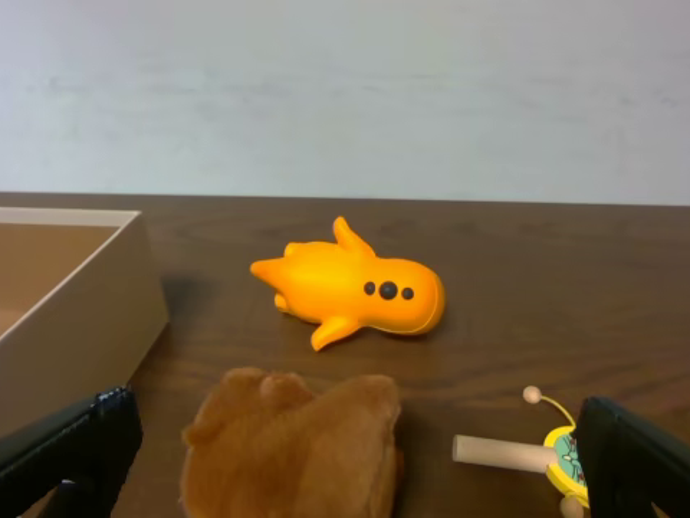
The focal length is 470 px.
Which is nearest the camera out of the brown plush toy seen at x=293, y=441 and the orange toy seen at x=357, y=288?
The brown plush toy.
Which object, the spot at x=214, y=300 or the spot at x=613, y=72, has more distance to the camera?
The spot at x=613, y=72.
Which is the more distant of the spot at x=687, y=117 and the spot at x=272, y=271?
The spot at x=687, y=117.
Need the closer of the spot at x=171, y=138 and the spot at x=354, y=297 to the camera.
The spot at x=354, y=297.
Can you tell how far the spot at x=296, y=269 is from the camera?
Approximately 36.7cm.
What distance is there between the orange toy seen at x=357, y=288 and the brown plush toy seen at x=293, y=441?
Approximately 15.1cm.
